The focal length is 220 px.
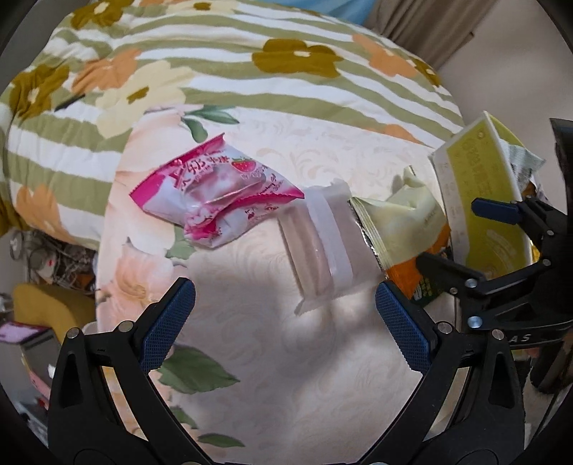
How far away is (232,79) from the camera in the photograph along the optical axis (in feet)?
1.485

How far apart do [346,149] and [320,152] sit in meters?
0.036

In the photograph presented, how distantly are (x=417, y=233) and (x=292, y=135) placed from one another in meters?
0.156

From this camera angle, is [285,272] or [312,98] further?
[312,98]

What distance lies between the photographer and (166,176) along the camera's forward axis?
154 mm

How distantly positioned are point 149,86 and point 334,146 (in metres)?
0.502

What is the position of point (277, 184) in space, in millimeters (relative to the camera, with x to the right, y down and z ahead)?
(-6, -23, 148)

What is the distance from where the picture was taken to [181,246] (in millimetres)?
164

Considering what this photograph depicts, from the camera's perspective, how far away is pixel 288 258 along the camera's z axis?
18.3cm

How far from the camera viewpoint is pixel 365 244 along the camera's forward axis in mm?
170

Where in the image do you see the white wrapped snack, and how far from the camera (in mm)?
(319, 243), 157 mm

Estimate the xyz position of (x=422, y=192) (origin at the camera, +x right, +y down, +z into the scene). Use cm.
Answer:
(12.4, -2.5, 17.6)

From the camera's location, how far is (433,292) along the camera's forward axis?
7.90 inches

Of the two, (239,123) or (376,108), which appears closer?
(239,123)

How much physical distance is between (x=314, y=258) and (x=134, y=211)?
0.510 feet

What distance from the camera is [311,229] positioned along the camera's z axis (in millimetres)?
160

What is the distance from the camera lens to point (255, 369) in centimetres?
14.9

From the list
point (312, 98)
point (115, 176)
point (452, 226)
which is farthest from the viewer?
point (312, 98)
